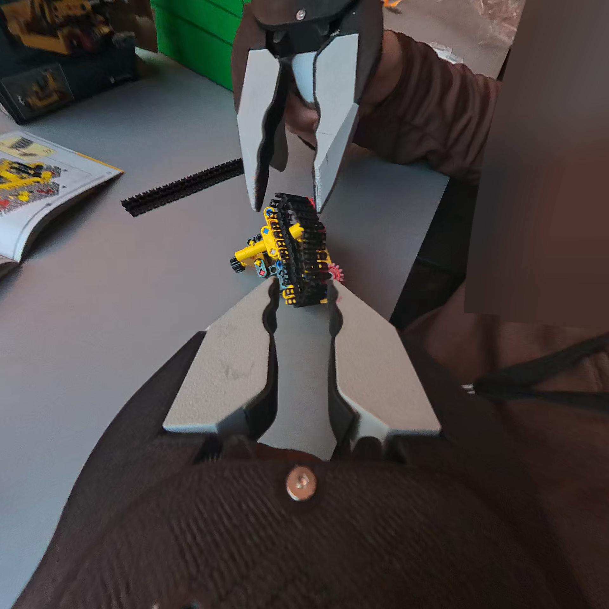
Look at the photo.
For the grey table seen at (115, 296) versus the loose black track strip seen at (181, 189), closer to the camera is the grey table.
The distance from the camera to pixel (509, 492) is 5.2 cm.
For the green bin seen at (197, 39) versus the small yellow lego model seen at (263, 252), the deeper object is the green bin.
Relative to the camera, pixel (88, 313) sits at a depth of 18.4 cm.
